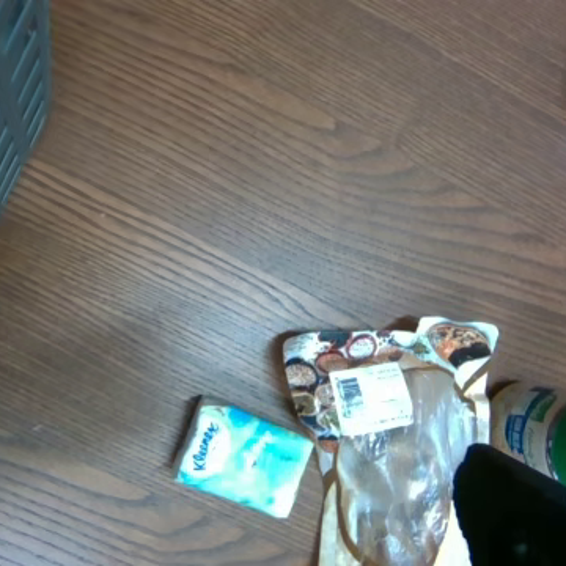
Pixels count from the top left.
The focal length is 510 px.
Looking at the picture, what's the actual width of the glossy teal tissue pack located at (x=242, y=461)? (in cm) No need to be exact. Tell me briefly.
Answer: I'd estimate 5 centimetres.
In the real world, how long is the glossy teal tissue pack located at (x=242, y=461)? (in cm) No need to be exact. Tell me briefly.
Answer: I'd guess 7 centimetres.
